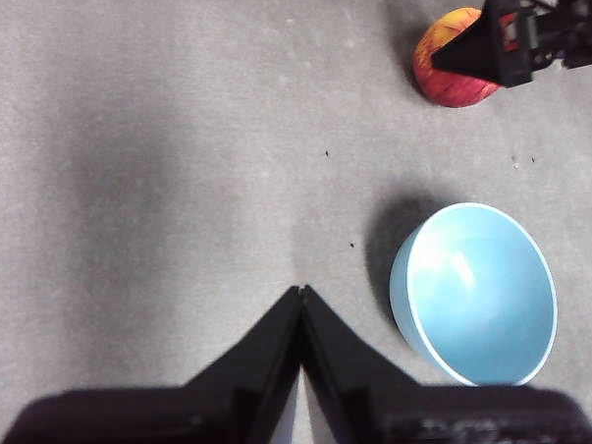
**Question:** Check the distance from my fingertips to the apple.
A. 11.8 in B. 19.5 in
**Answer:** A

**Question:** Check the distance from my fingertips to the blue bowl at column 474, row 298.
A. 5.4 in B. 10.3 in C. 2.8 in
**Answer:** B

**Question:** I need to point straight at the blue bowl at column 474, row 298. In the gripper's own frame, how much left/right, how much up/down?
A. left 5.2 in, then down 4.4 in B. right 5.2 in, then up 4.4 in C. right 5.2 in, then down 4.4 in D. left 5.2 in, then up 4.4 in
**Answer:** C

